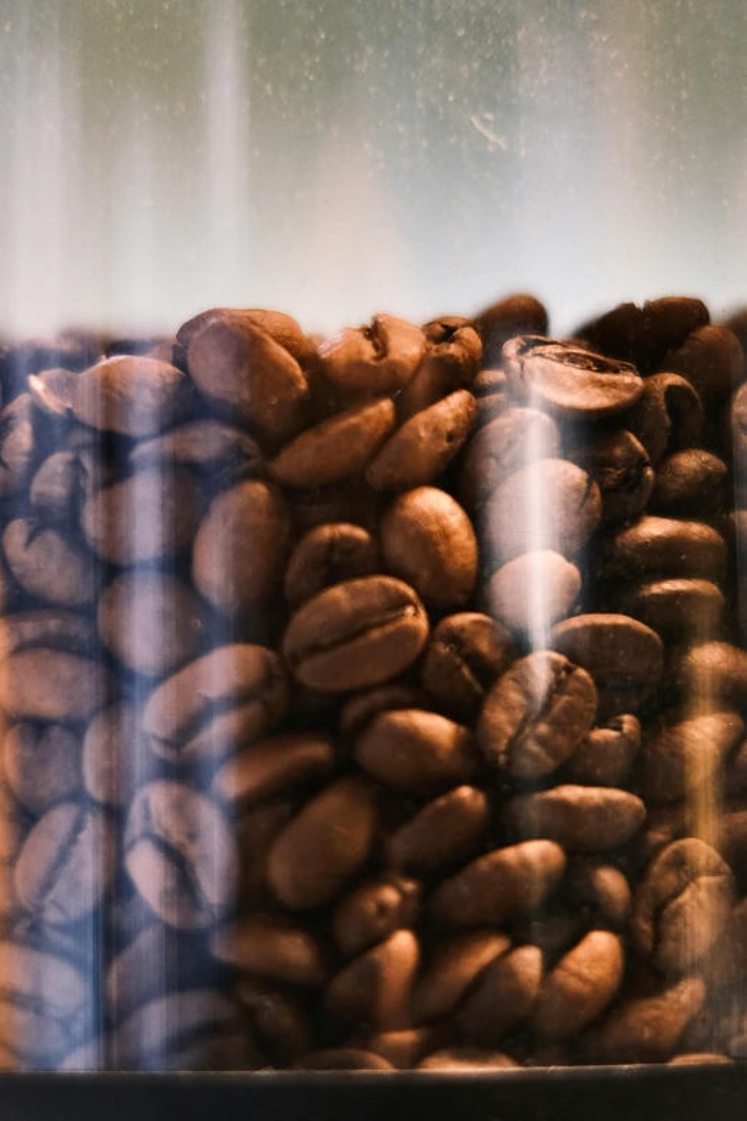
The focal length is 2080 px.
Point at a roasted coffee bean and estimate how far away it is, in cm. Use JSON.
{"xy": [181, 855], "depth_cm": 15.5}
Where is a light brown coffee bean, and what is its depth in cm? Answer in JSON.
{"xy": [355, 634], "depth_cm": 15.5}
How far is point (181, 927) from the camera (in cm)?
15.5
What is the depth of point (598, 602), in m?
0.161
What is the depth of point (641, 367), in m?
0.169
